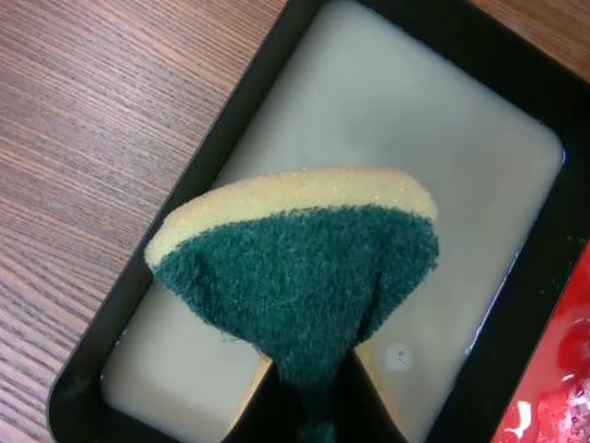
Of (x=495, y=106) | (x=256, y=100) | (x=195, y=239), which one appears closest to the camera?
(x=195, y=239)

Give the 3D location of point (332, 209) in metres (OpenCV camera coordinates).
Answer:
(0.007, -0.002, 0.073)

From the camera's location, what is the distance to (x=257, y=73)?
0.194m

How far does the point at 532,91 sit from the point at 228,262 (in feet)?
0.724

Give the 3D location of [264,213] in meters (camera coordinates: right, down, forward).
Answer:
(-0.005, -0.001, 0.075)

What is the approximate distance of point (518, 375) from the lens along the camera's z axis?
0.624ft

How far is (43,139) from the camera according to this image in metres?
0.214

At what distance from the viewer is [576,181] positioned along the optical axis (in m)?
0.219

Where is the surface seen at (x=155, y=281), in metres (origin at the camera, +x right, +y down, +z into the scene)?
(-0.071, 0.031, 0.214)

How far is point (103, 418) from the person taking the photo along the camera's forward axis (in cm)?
20.1

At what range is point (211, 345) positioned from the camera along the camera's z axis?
21.5cm

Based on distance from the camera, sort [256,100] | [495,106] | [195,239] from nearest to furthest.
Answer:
1. [195,239]
2. [256,100]
3. [495,106]

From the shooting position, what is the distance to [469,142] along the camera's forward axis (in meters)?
0.231

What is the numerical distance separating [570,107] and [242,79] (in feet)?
0.583

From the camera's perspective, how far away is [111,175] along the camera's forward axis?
21.6 cm

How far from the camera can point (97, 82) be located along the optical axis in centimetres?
21.8

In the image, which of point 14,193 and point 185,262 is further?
point 14,193

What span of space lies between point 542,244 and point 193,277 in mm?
211

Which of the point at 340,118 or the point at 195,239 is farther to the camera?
the point at 340,118

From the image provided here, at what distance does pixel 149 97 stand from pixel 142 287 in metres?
0.099

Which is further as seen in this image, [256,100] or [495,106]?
[495,106]

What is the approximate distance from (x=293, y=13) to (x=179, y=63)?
0.067 m

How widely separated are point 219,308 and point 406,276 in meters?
0.037
